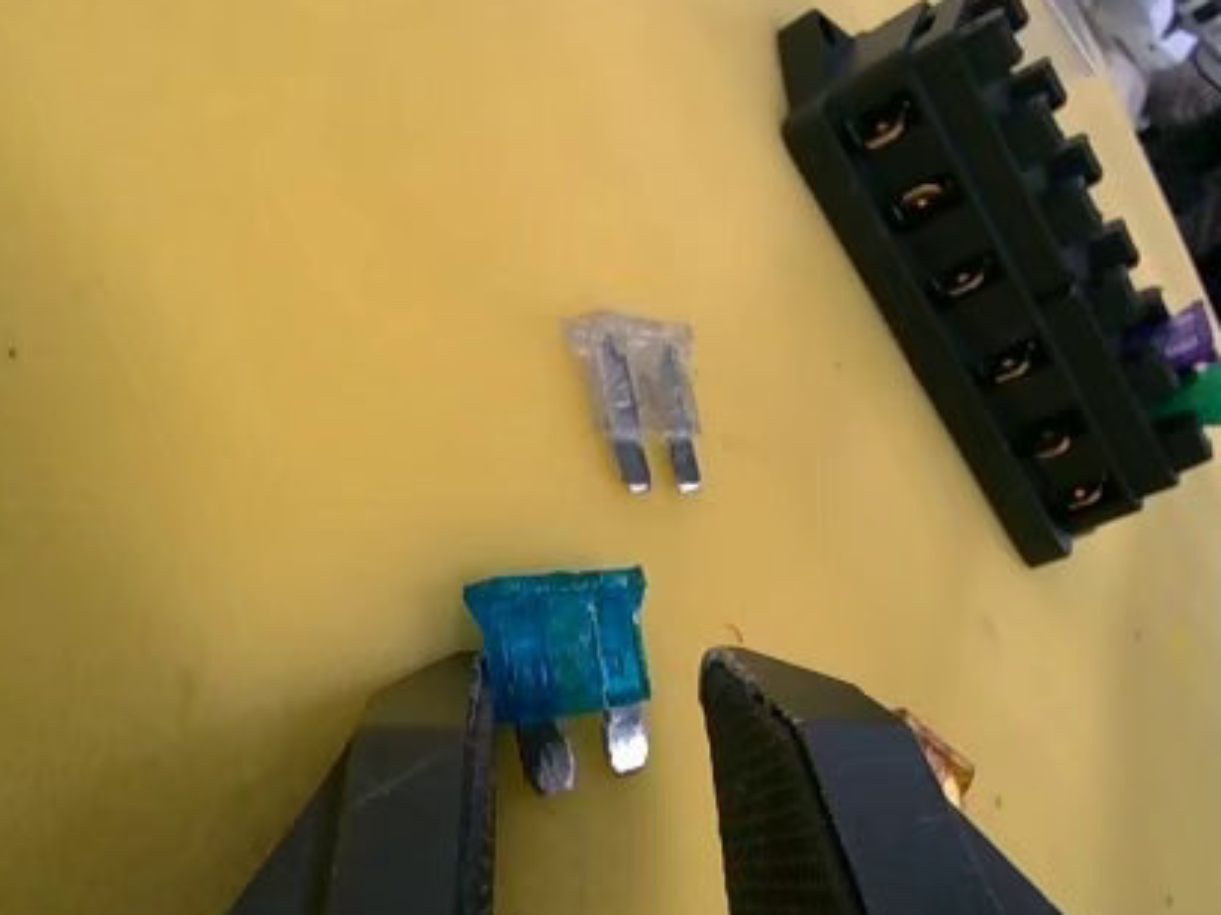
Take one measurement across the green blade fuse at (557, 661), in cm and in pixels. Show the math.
Actual size ≈ 1.9 cm
Opposite edges: (553, 575), (565, 788)
Size in the image = sqrt((565 - 553)^2 + (788 - 575)^2) = 213 px
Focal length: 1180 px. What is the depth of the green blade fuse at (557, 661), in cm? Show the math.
Depth = focal length * actual size / size in the image = 1180 * 1.9 / 213 = 10.5 cm
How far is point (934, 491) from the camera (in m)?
0.19
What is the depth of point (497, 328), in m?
0.12
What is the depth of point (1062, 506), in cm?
20.8
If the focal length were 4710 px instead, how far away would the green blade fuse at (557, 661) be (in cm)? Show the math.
Depth = focal length * actual size / size in the image = 4710 * 1.9 / 213 = 42.0 cm
